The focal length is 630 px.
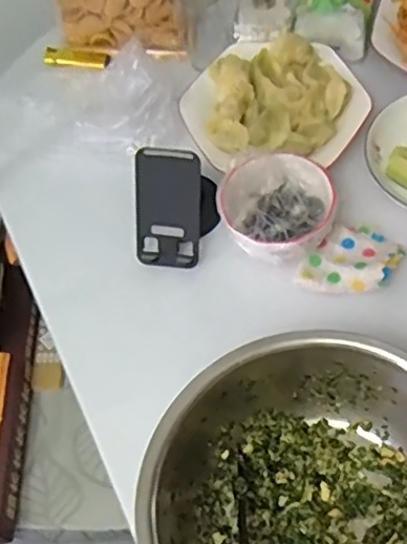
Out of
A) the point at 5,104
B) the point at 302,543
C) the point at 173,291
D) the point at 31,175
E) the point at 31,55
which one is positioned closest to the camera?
the point at 302,543

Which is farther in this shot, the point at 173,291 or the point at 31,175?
the point at 31,175

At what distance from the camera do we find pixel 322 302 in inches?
24.98

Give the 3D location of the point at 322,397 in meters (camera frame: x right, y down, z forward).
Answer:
(0.110, 0.116, 0.567)

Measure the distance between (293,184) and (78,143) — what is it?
257mm

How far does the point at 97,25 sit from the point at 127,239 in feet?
1.025

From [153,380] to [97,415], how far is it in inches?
2.53

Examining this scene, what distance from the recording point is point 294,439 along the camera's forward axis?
55.5 cm

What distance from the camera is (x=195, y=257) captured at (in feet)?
2.269

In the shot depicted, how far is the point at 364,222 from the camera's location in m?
0.694

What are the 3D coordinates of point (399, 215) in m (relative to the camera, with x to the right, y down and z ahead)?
(0.214, -0.061, 0.685)

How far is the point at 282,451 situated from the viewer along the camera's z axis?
0.552 m

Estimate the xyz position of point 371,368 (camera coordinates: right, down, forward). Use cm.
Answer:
(14.3, 8.2, 52.2)

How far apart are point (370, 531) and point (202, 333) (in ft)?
0.813

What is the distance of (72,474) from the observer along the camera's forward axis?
0.906 meters

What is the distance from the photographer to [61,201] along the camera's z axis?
0.737 m

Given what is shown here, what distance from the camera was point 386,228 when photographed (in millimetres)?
685

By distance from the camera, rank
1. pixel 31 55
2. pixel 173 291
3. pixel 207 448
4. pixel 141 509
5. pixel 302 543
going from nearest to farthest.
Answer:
pixel 141 509 → pixel 302 543 → pixel 207 448 → pixel 173 291 → pixel 31 55

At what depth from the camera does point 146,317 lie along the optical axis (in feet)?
2.144

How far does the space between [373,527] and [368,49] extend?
0.582 meters

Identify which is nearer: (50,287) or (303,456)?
(303,456)

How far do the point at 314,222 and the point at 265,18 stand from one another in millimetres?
293

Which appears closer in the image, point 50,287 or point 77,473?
point 50,287
